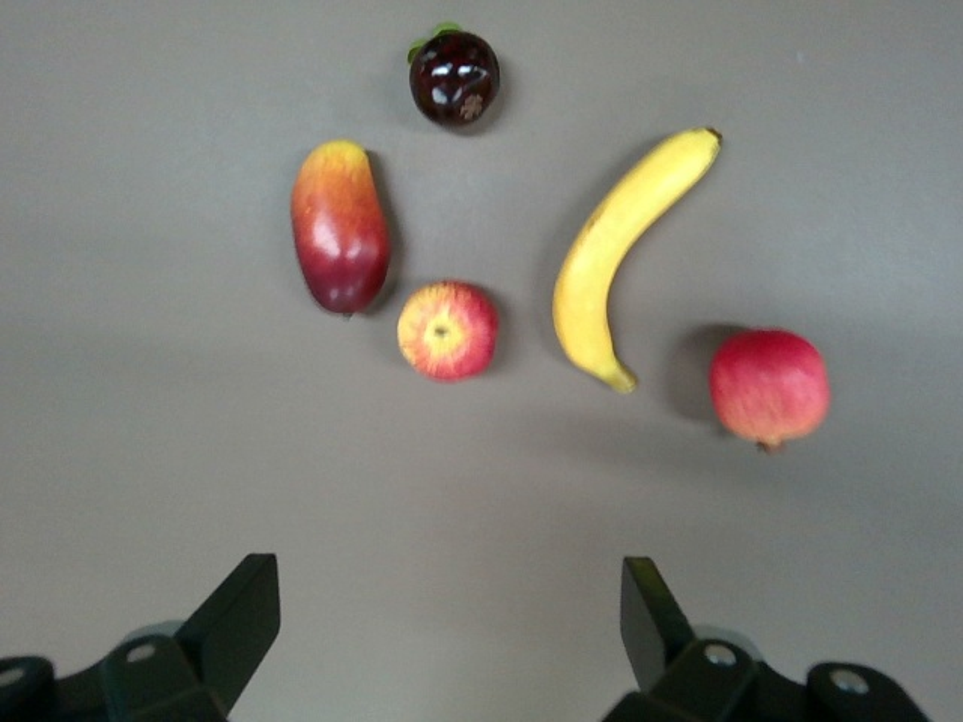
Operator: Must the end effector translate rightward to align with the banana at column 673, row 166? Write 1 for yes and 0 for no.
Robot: 1
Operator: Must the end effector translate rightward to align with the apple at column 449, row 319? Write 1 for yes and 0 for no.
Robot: 0
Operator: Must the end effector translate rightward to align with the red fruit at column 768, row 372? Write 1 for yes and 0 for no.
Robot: 1
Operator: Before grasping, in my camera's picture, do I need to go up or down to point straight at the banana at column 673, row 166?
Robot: Up
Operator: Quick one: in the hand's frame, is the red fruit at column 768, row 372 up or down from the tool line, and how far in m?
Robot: 0.040 meters up
